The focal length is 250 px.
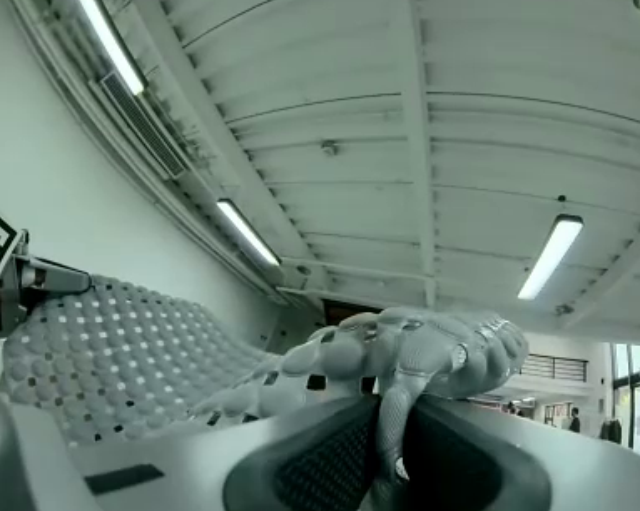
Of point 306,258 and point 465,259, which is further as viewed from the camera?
point 306,258

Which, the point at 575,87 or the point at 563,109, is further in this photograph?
the point at 563,109

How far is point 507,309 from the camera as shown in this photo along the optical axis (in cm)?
279.0

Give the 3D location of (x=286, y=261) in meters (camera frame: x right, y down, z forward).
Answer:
(-0.455, 0.078, 3.510)

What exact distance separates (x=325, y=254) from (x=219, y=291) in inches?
77.49

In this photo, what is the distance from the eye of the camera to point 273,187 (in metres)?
2.760

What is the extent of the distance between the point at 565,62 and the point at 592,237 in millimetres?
1516

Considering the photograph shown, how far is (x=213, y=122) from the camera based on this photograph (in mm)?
2081

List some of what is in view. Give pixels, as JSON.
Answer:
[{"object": "mat", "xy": [122, 341]}]

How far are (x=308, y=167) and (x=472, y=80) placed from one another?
1.518 meters

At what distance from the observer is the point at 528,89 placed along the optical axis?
3.033ft

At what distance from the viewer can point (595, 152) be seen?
35.53 inches

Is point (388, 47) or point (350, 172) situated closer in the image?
point (388, 47)

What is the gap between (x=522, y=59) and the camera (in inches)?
32.87

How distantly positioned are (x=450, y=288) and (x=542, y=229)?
1570mm

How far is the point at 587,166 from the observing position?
0.995m

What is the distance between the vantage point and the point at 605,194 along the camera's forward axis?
1020 millimetres

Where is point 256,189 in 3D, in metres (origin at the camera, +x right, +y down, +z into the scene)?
(-0.669, -0.679, 2.661)
